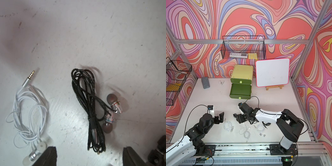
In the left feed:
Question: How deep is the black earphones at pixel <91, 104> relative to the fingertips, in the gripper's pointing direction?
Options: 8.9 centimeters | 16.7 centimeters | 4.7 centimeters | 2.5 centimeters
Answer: 4.7 centimeters

